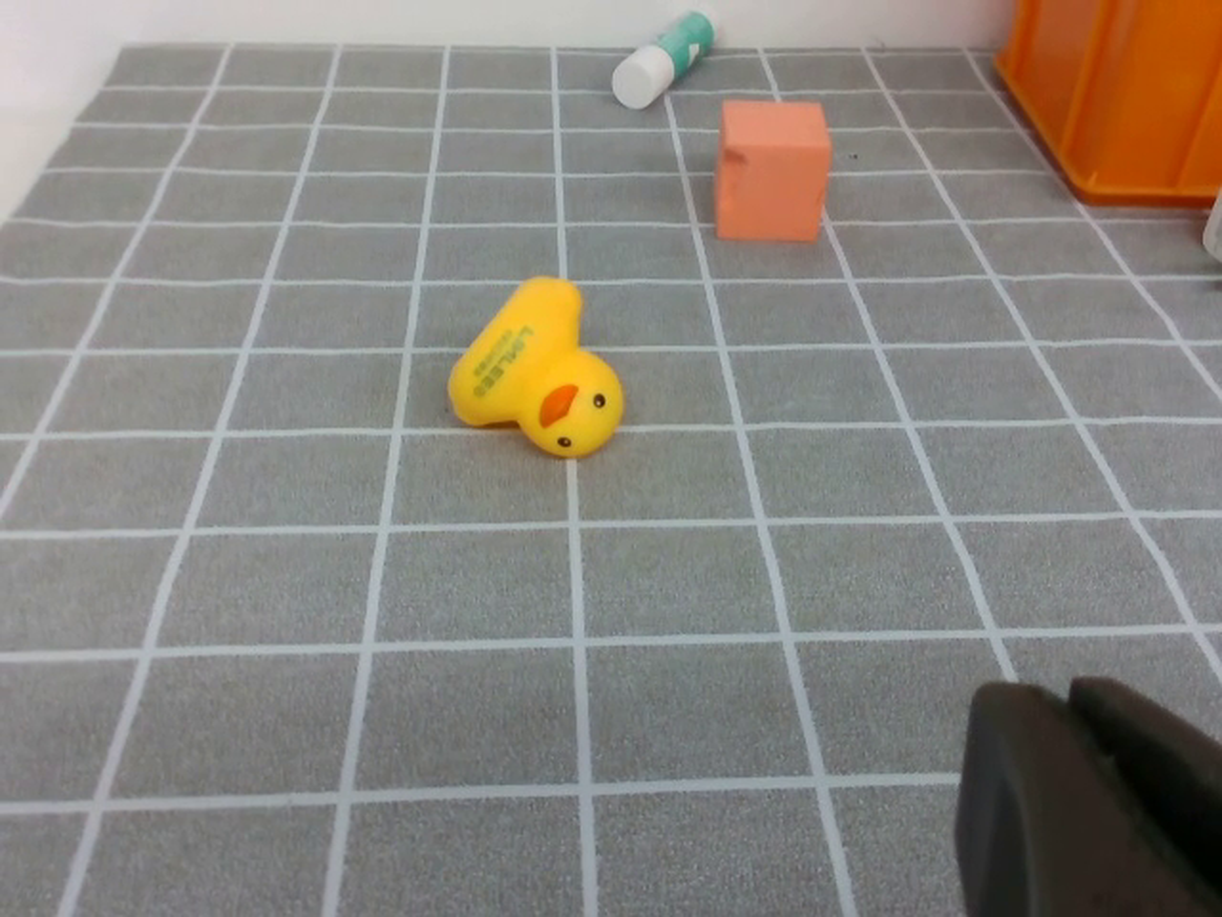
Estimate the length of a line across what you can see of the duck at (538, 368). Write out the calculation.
True size ≈ 4.4 cm
Opposite edges: (486, 327), (616, 431)
Apparent size = √((616 - 486)² + (431 - 327)²) = 166 px
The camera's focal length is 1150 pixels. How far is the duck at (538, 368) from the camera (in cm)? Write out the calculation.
Depth = focal length · true size / apparent size = 1150 · 4.4 / 166 = 30.5 cm
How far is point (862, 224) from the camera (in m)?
0.430
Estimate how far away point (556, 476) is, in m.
0.314
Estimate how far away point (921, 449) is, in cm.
32.7
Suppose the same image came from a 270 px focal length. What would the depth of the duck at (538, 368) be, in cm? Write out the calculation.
Depth = focal length · true size / apparent size = 270 · 4.4 / 166 = 7.2 cm
